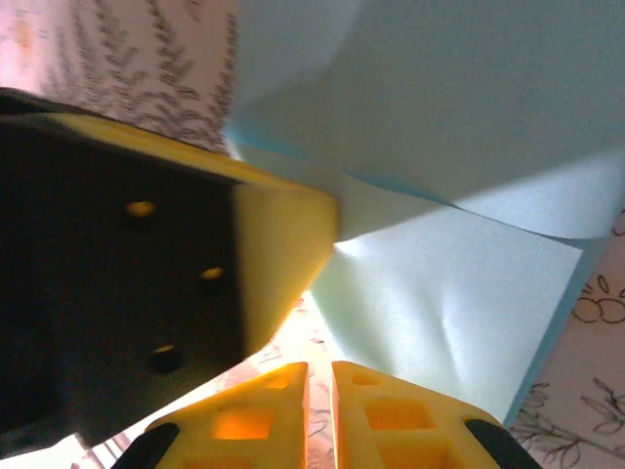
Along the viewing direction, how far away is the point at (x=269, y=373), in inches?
Maybe 3.3in.

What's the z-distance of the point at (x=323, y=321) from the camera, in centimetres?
The camera is 11.4cm from the point at (x=323, y=321).

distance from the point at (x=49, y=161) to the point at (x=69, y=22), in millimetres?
Roughly 143mm.

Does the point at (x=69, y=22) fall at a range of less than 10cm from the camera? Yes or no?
no

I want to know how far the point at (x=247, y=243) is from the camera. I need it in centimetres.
Roughly 6.8cm from the viewpoint.

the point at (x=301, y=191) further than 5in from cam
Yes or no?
no

